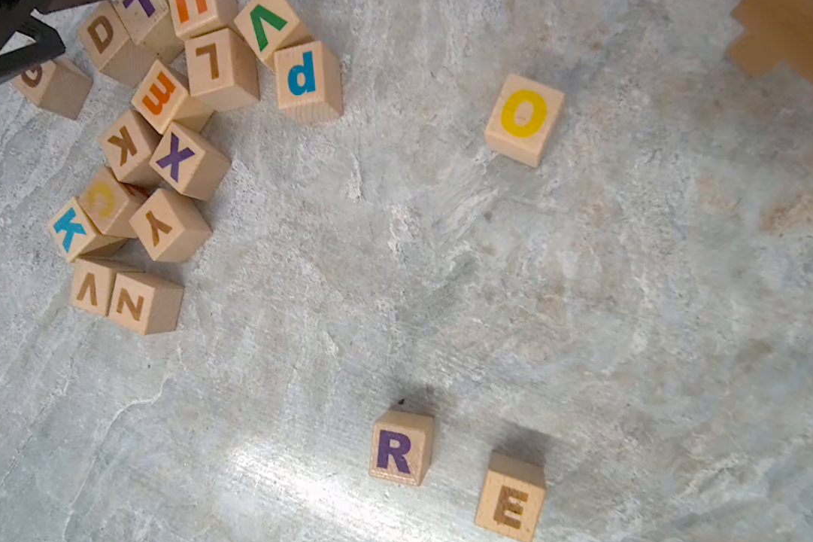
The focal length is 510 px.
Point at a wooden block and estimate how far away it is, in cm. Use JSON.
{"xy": [529, 105], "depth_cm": 24.4}
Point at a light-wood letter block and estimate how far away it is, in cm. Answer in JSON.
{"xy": [404, 433], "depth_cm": 27.3}
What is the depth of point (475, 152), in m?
0.281
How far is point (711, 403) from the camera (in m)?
0.257
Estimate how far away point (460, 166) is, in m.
0.284
